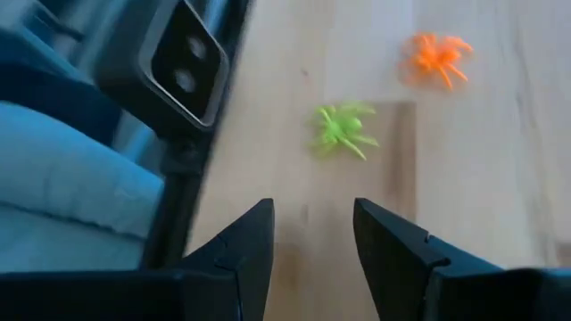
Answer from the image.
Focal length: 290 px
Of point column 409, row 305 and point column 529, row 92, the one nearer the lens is point column 409, row 305.
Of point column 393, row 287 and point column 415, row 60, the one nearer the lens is point column 393, row 287.
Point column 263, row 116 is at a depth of 14.8 centimeters.
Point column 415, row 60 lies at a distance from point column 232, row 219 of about 11.5 centimeters.
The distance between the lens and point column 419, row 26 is 14.8 centimeters.
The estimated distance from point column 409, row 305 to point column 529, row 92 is 11.1 centimeters.
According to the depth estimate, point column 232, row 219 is 13.0 centimeters from the camera.
